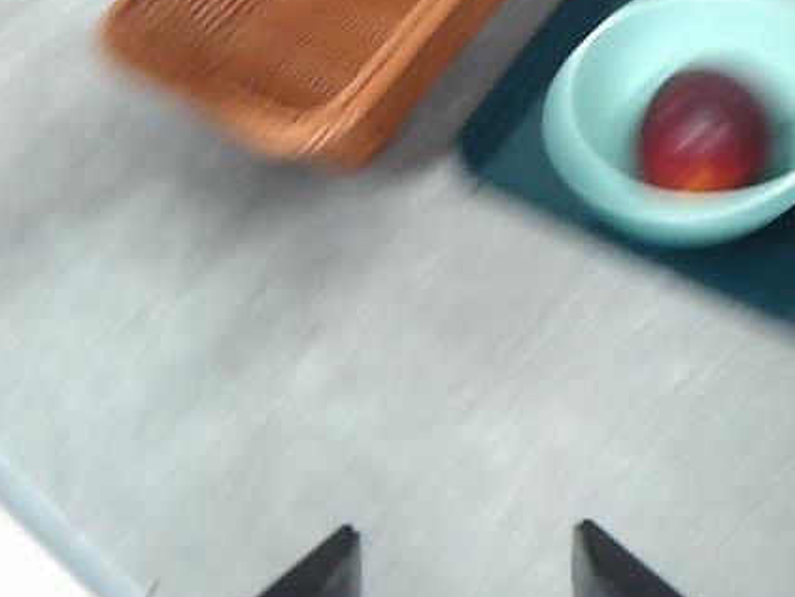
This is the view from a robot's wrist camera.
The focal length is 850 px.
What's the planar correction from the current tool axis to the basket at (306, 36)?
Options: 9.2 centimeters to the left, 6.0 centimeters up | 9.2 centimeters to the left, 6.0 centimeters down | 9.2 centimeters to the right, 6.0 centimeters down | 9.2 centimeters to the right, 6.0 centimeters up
9.2 centimeters to the left, 6.0 centimeters up
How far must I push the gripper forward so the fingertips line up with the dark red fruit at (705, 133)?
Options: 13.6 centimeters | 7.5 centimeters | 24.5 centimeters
24.5 centimeters
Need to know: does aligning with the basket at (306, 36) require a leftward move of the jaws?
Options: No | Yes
Yes
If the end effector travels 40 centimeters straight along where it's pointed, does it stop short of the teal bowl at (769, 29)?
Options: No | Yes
No
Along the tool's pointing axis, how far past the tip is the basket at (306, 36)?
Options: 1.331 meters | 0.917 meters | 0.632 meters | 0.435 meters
0.435 meters
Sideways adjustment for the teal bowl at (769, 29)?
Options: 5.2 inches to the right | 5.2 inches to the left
5.2 inches to the right
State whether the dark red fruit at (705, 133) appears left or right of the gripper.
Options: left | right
right
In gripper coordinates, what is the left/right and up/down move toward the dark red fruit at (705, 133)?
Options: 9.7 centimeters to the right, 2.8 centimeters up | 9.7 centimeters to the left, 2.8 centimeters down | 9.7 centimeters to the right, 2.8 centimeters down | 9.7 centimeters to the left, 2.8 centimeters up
9.7 centimeters to the right, 2.8 centimeters up
